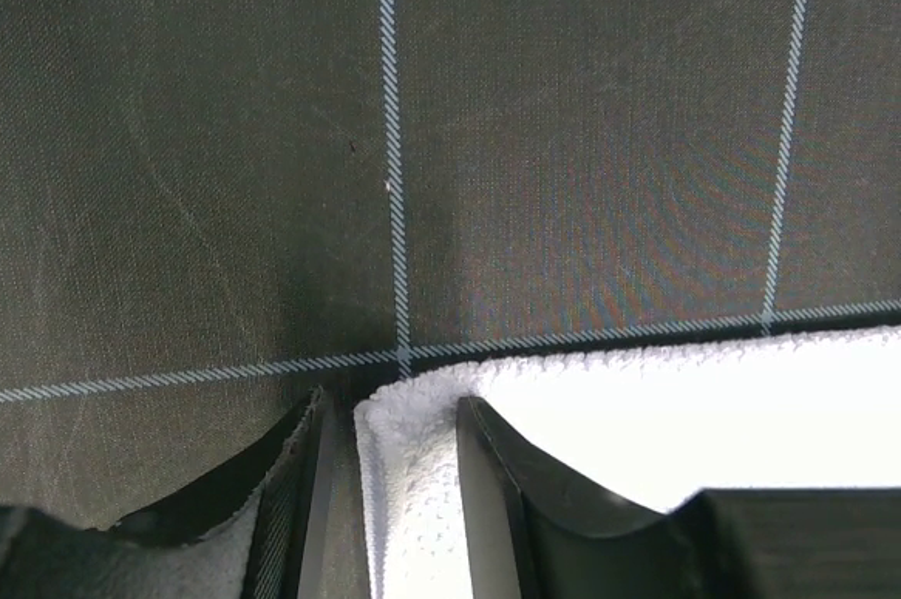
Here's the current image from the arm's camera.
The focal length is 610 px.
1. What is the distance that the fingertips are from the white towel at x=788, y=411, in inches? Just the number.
4.5
